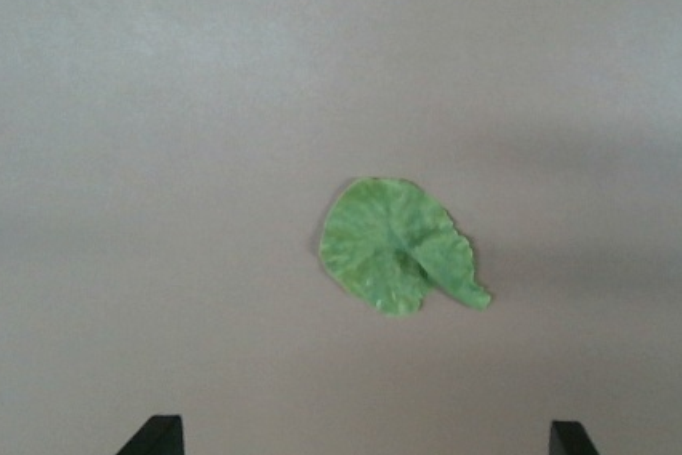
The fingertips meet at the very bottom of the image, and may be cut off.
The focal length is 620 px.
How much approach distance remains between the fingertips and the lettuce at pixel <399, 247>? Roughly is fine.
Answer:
It's 14in.
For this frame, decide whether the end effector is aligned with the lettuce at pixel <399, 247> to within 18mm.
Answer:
Yes.
